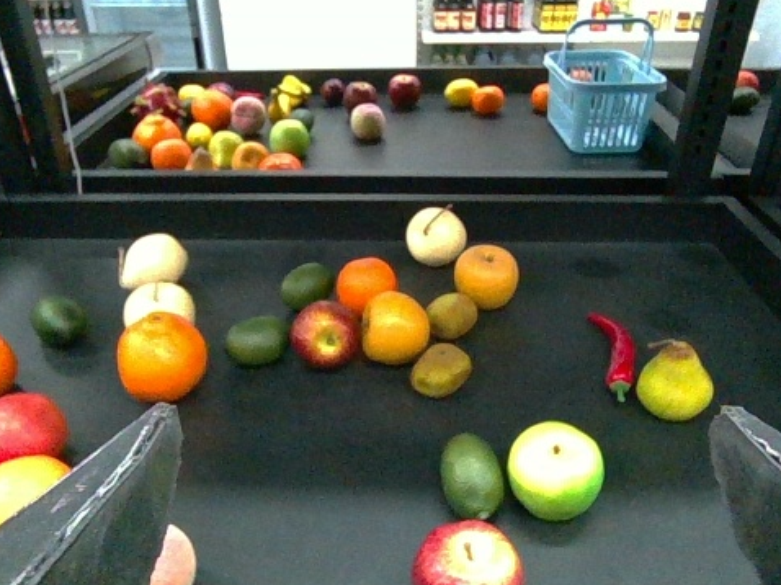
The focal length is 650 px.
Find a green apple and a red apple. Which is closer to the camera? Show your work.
Green apple: pixel (556, 471), depth ≈ 56.6 cm
Red apple: pixel (469, 576), depth ≈ 47.3 cm
Depths: 47.3 < 56.6
Closer: red apple
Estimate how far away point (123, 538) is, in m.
0.080
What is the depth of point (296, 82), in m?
1.837
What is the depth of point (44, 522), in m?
0.071
